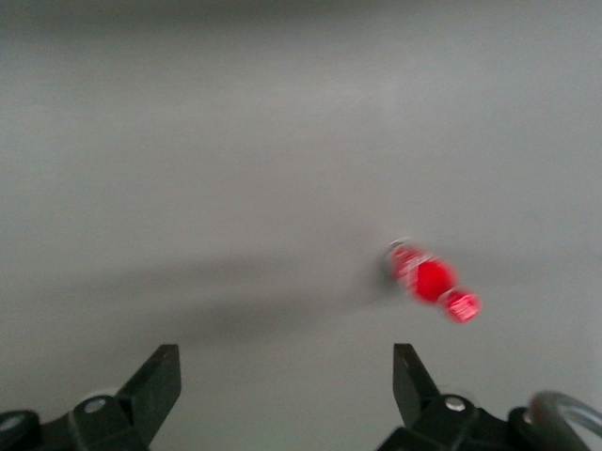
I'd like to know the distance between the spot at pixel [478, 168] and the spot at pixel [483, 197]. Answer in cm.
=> Approximately 4.3 centimeters
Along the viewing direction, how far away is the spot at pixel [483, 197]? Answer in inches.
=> Approximately 20.4 inches
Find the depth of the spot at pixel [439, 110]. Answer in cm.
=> Approximately 49.1 centimeters
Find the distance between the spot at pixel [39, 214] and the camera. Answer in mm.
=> Approximately 462 millimeters
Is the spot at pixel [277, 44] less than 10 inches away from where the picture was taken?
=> No
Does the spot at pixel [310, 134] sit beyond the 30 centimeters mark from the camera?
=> Yes
